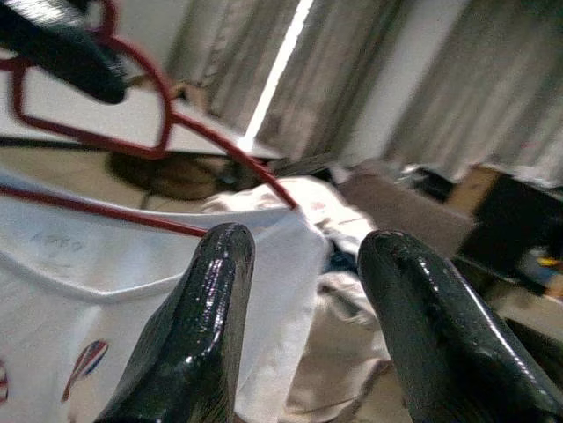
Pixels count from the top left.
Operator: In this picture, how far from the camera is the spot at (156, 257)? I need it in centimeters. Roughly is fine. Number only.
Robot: 27
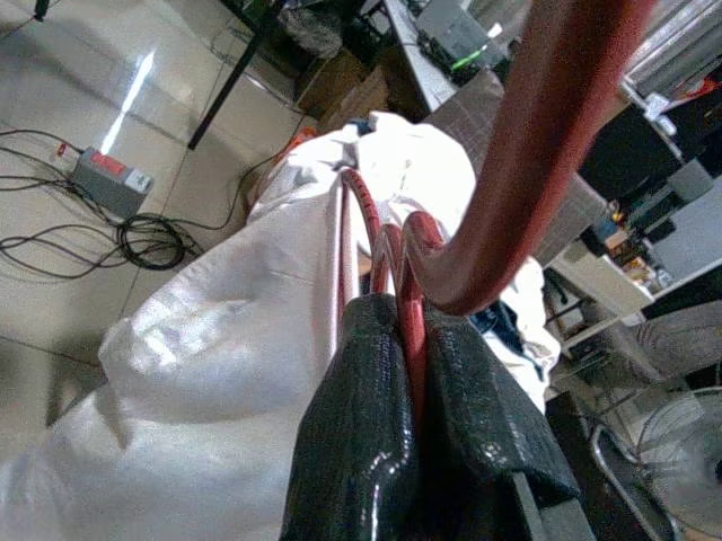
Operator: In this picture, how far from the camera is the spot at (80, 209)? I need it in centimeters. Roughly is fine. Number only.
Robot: 101
